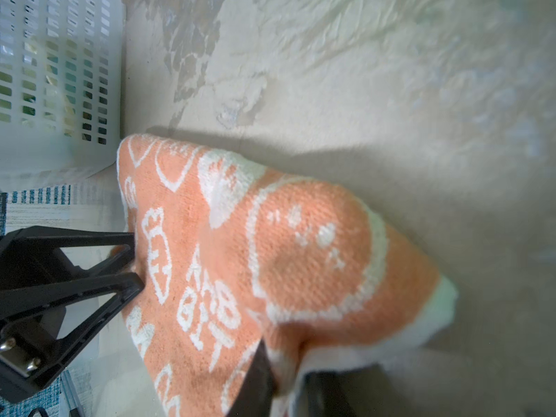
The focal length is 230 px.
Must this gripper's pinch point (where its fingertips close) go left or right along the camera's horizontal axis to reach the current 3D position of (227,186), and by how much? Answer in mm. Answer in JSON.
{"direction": "left", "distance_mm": 26}

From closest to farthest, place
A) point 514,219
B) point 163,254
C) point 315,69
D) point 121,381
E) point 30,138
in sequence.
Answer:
point 514,219
point 315,69
point 163,254
point 30,138
point 121,381

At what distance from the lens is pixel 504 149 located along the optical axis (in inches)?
2.25

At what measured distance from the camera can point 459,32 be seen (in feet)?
0.209

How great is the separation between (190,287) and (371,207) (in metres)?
0.109

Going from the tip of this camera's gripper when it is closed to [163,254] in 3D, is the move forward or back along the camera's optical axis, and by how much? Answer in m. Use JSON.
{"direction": "forward", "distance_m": 0.065}

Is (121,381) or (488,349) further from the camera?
(121,381)

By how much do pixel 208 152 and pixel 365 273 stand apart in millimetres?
95

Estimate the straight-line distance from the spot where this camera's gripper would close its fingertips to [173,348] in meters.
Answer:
0.087

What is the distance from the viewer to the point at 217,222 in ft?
0.342

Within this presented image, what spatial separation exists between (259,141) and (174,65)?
127mm

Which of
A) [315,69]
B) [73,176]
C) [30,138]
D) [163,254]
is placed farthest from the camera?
[73,176]

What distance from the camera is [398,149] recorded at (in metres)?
0.075

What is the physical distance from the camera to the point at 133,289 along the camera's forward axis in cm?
17.6

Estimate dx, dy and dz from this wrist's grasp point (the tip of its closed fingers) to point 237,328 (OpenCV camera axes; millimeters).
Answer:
(-22, 1, 13)

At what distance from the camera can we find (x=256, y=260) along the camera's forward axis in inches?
3.25

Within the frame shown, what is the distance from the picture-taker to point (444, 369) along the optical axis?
6.6 cm

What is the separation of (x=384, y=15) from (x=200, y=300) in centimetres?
14.4

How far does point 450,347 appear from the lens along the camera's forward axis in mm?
65

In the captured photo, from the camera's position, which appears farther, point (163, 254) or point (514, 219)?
point (163, 254)

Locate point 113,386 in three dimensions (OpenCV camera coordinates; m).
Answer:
(-0.200, 0.203, 0.300)

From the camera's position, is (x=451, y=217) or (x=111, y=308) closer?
(x=451, y=217)

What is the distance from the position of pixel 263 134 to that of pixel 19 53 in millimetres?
250

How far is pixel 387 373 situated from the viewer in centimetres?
7.7

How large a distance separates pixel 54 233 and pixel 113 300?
75mm

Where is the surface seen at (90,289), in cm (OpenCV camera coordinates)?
(-11.9, 4.8, 15.8)

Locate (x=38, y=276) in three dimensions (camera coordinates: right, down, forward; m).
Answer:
(-0.186, 0.049, 0.194)
